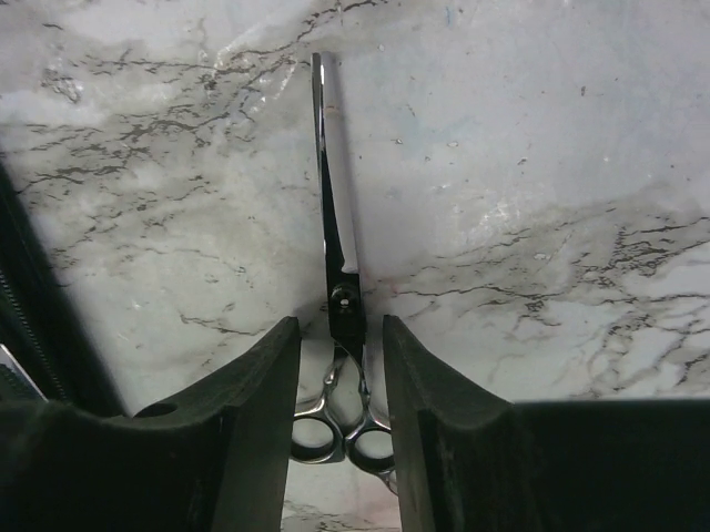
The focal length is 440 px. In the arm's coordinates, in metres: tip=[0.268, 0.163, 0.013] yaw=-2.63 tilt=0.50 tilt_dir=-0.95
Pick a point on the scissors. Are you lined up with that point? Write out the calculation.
Scissors: pixel (346, 310)
Spot straight below the gripper: (340, 324)
Offset right in the image ≈ 0.003 m
Offset up in the image ≈ 0.005 m
Image right, in the arm's axes = (cos(yaw), sin(yaw)) = (cos(-2.63), sin(-2.63)) = (-0.872, -0.490)
Image up, in the arm's axes = (-sin(yaw), cos(yaw)) = (0.490, -0.872)
Move = offset right × image right + offset up × image up = 0.003 × (-0.872, -0.490) + 0.005 × (0.490, -0.872) = (0.000, -0.006) m
New position = tip + move = (0.268, 0.163) + (0.000, -0.006) = (0.268, 0.157) m
Length of the move = √(0.000² + (-0.006)²) = 0.006 m
Lined up (within 0.02 m)? 0.006 < 0.02, so yes
